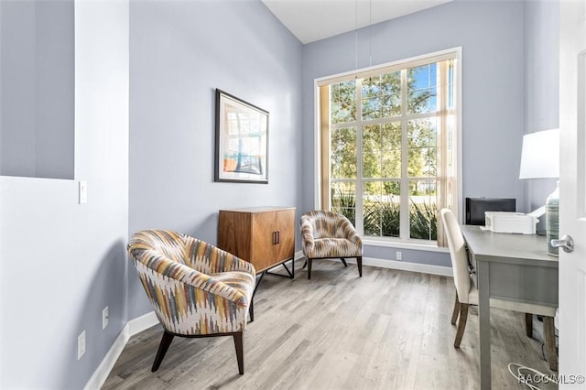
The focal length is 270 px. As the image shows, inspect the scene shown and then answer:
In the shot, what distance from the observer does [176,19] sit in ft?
7.68

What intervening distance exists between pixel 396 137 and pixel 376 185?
2.38 ft

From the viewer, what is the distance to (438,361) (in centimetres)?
170

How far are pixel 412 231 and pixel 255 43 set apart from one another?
3222 mm

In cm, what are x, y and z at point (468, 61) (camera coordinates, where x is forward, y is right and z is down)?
(332, 213, -162)

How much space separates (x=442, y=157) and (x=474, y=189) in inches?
20.5

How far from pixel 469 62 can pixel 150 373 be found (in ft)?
14.2

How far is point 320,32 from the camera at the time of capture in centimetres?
414

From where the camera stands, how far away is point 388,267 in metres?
3.78

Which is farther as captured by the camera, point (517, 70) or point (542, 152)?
point (517, 70)

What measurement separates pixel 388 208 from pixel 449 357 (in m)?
2.41

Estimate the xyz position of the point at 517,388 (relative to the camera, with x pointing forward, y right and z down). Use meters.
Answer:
(1.46, 1.20, 1.03)

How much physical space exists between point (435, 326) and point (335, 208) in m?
2.41

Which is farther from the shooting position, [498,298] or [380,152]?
[380,152]

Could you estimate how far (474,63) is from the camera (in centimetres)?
329

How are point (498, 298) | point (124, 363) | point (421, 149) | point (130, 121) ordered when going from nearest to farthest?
point (498, 298) → point (124, 363) → point (130, 121) → point (421, 149)

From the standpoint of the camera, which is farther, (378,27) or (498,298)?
(378,27)

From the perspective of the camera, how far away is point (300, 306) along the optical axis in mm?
2549

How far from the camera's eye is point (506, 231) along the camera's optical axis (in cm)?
195

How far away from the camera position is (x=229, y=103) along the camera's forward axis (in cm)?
293

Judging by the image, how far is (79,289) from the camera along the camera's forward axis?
1.30 m

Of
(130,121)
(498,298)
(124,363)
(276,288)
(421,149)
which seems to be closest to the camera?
(498,298)

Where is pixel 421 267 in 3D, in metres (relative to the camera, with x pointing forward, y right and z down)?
(3.58, 1.68, 0.95)
